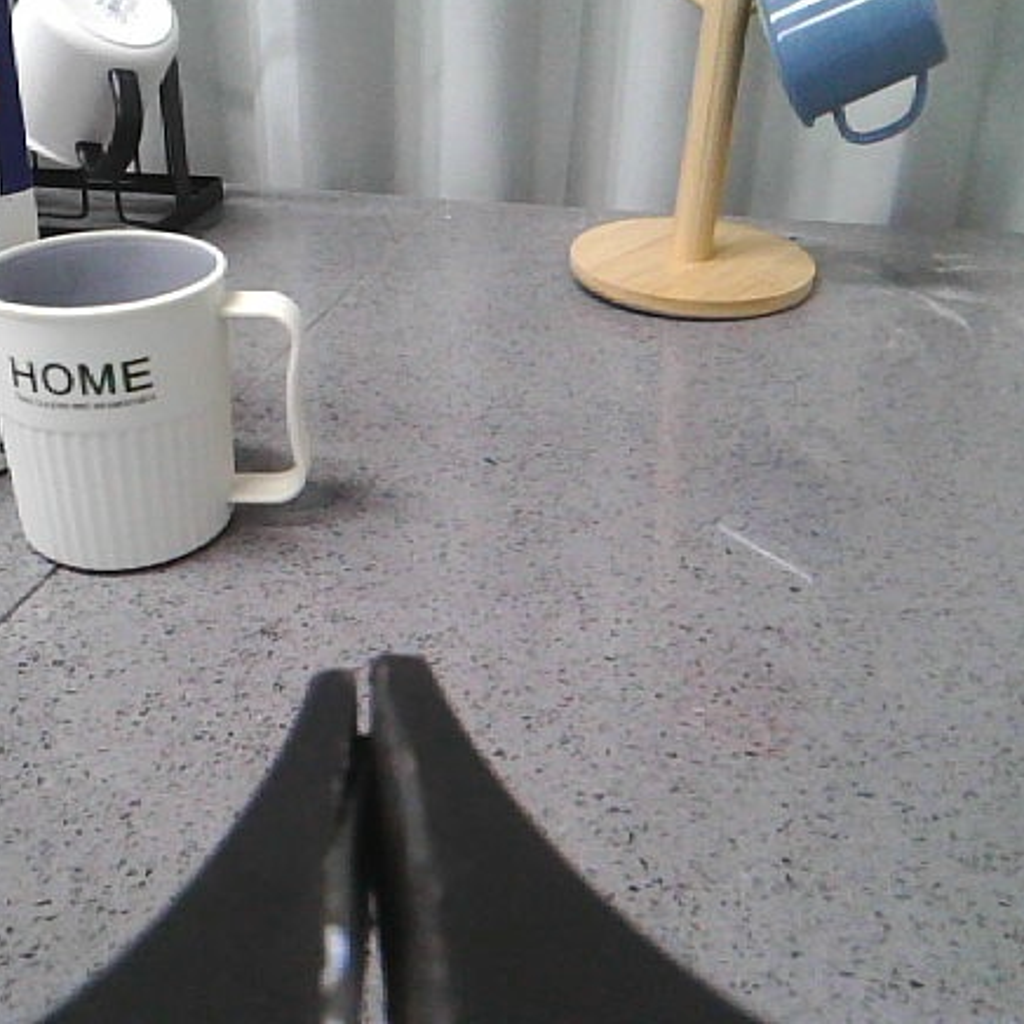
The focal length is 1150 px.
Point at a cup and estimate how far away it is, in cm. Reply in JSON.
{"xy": [104, 325], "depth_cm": 34.6}
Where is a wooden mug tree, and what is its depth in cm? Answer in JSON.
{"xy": [698, 266], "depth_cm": 61.6}
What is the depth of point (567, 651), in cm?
35.2
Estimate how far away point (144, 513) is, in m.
0.384
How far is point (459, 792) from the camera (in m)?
0.087
